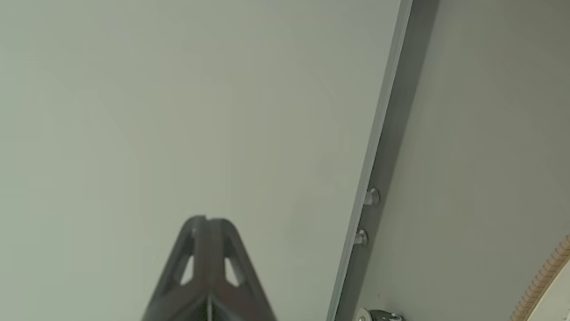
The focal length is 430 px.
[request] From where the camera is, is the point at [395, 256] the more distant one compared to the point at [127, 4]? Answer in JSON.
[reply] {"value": true}
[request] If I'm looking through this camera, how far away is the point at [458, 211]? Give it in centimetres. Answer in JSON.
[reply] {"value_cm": 73.3}
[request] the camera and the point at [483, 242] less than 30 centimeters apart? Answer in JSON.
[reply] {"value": false}
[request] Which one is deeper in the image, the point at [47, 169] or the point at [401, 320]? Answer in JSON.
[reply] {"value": "point at [401, 320]"}
